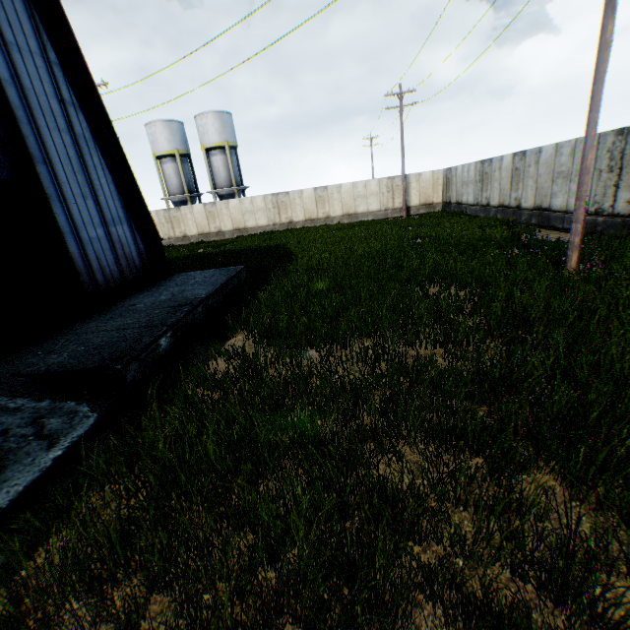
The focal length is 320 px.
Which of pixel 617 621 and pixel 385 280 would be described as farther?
pixel 385 280

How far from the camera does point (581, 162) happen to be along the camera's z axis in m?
7.23

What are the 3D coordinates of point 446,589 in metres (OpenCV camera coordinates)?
(0.98, 2.04, 2.35)

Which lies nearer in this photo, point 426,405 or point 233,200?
point 426,405

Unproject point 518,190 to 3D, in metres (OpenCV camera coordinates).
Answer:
(11.19, -6.86, 17.34)

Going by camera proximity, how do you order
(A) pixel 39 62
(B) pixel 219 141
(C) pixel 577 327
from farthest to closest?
(B) pixel 219 141 → (A) pixel 39 62 → (C) pixel 577 327

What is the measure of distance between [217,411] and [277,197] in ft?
95.2

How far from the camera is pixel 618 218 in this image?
11336 mm

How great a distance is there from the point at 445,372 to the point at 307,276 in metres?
7.21

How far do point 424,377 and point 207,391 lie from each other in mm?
3604

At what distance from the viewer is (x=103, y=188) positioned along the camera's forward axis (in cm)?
1026

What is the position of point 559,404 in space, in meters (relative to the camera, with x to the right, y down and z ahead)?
(3.10, 1.13, 4.00)

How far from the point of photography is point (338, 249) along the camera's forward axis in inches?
611

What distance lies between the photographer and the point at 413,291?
8.04 meters

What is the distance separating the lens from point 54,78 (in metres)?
8.80

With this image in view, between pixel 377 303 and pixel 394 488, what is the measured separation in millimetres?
5205

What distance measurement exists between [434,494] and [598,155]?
597 inches

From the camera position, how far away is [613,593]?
2.29 m

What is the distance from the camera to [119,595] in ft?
8.07

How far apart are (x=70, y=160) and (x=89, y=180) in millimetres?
698

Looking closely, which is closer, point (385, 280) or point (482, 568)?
point (482, 568)

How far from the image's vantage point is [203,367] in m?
5.70

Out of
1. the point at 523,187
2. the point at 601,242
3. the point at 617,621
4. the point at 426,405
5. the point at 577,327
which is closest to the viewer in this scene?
the point at 617,621
